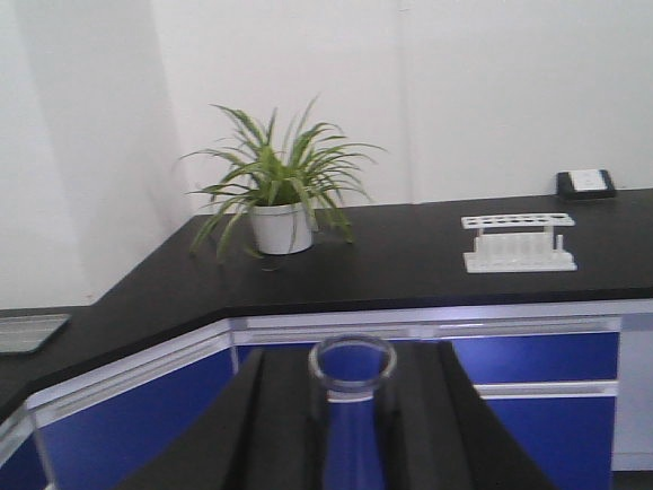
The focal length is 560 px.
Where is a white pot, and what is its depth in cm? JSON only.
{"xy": [282, 226], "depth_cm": 134.2}
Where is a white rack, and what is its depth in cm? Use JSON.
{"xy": [520, 251], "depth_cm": 119.6}
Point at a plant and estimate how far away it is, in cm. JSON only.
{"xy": [314, 166], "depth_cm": 137.5}
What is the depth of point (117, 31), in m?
1.38
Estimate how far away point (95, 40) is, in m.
1.26
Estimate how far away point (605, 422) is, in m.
1.18
